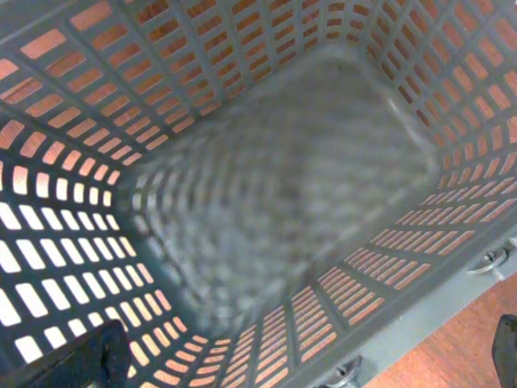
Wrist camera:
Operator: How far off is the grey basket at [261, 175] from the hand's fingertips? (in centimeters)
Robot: 36.8 centimeters, roughly.
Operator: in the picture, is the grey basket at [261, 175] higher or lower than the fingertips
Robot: In the picture, the grey basket at [261, 175] appears higher than the fingertips.
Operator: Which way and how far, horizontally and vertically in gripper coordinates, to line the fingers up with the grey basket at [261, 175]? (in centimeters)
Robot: Move the gripper 6.5 centimeters left and 9.2 centimeters down.
